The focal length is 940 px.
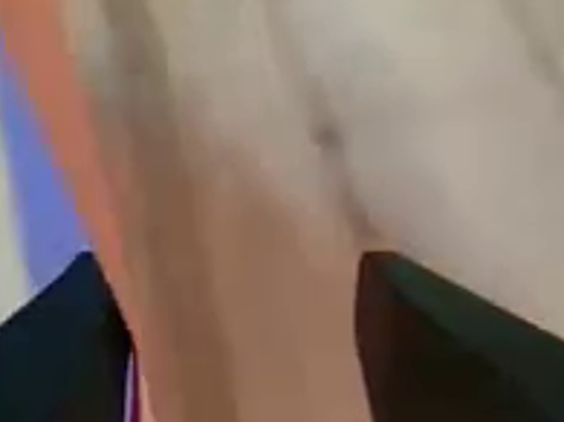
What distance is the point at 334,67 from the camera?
13.79 inches

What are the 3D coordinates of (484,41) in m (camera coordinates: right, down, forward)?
(0.070, -0.060, 0.339)

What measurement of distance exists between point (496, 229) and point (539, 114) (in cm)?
4.5

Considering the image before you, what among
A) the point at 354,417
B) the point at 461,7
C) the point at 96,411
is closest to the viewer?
the point at 96,411

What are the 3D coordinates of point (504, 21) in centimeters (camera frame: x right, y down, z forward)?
(7.8, -6.8, 34.2)

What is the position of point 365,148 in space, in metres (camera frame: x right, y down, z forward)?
(0.028, -0.022, 0.328)

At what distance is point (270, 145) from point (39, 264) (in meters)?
0.094

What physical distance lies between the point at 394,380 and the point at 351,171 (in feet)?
0.755

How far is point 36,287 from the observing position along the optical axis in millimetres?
331

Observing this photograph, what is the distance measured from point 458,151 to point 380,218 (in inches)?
1.36

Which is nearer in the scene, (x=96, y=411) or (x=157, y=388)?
(x=96, y=411)

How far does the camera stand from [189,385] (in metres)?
0.296

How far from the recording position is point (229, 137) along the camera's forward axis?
34.5cm

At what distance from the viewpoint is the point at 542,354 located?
82mm

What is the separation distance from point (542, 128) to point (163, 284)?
134mm

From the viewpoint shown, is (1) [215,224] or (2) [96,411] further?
(1) [215,224]

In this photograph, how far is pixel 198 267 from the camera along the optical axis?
0.319 metres

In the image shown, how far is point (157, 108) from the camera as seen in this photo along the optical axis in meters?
0.362

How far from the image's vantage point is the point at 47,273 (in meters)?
0.333

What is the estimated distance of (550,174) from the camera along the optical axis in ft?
1.001

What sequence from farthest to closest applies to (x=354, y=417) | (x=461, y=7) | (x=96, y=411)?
(x=461, y=7) > (x=354, y=417) > (x=96, y=411)

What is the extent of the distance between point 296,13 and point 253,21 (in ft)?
0.058

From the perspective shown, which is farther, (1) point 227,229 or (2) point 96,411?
(1) point 227,229
